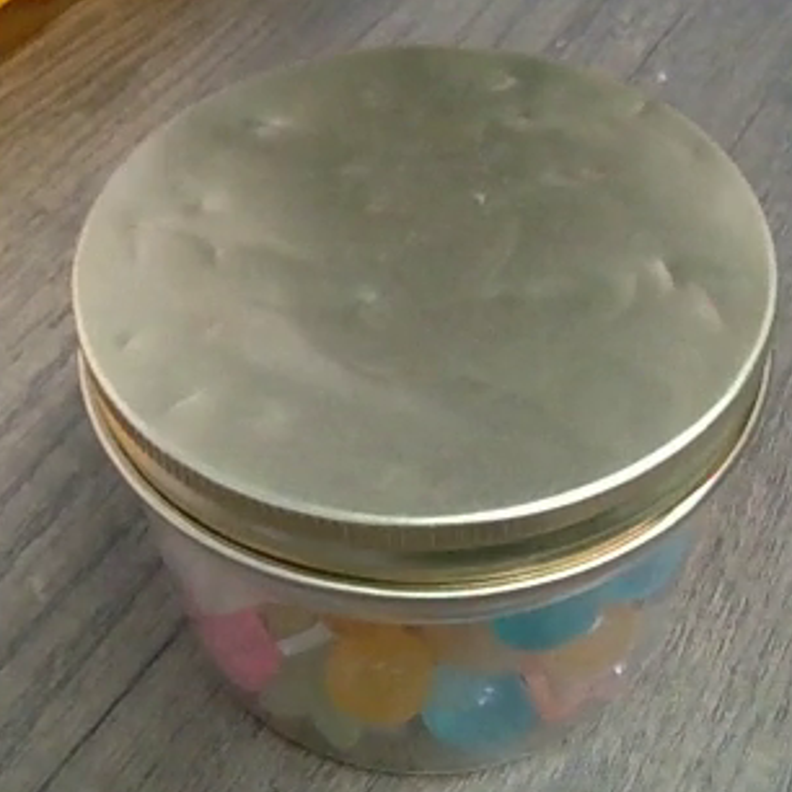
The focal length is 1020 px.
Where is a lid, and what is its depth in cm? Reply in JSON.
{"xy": [423, 309], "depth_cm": 11.2}
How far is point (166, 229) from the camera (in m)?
0.12
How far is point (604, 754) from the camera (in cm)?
14.3
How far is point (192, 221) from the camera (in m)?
0.12
